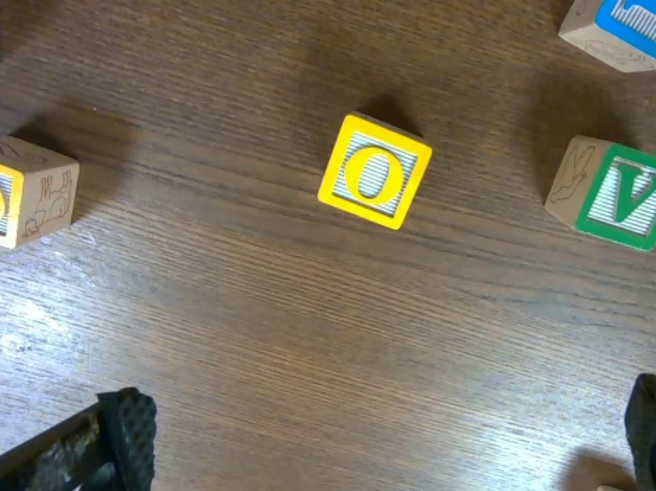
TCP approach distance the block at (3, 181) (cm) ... 7.7
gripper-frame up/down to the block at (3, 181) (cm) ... up 2.6
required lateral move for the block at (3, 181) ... left
